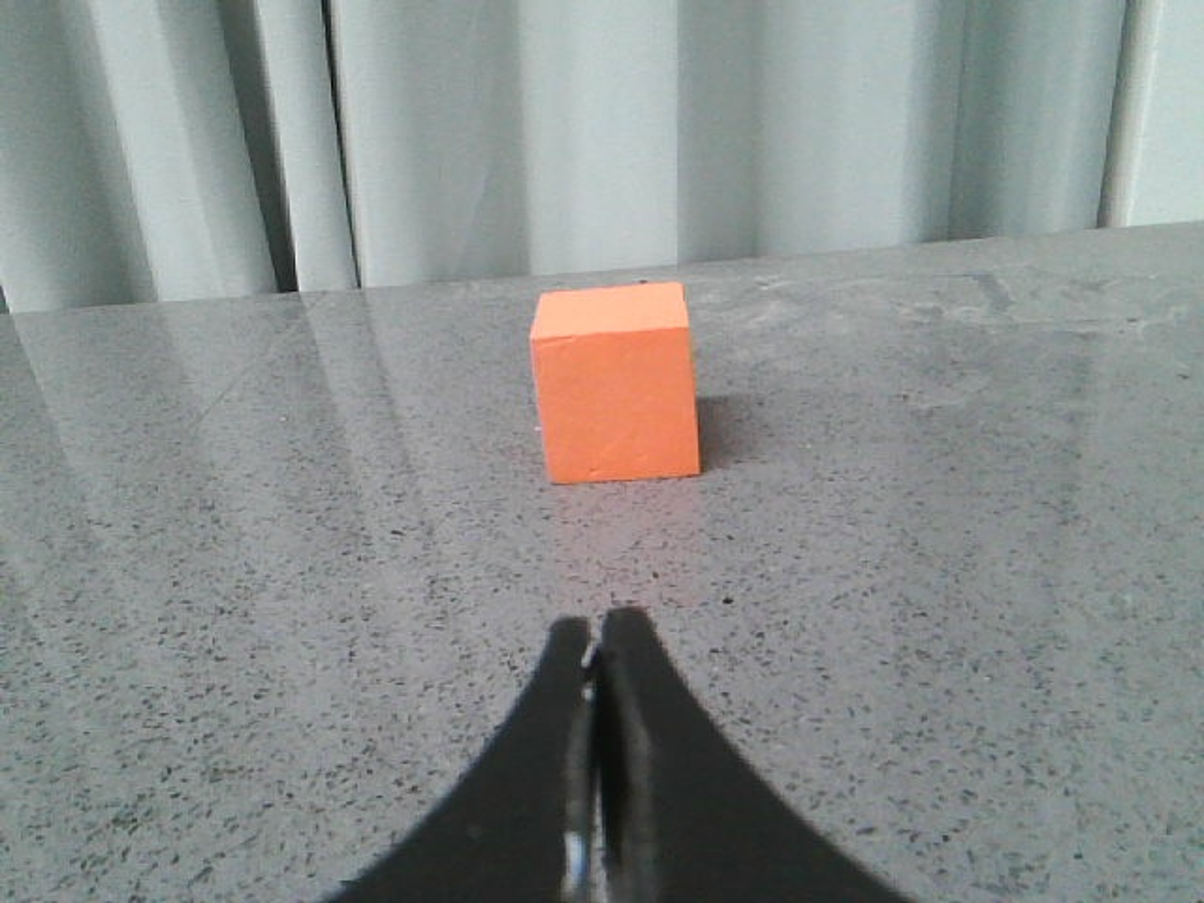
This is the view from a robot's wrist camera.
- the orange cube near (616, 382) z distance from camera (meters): 0.34
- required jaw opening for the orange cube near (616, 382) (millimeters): 59
